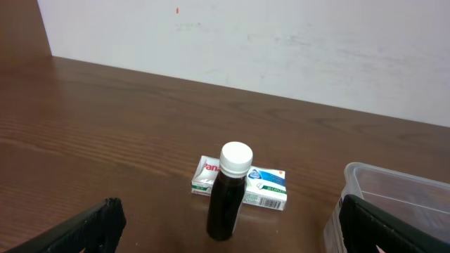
Would a person carrying the white cap located at <236, 154> over to the container located at <410, 196> have to move it toward the right or the left side of the photo?
1) right 2) left
1)
Compared to the white cap located at <236, 154>, is the container located at <410, 196> down or up on screen?
1) up 2) down
2)
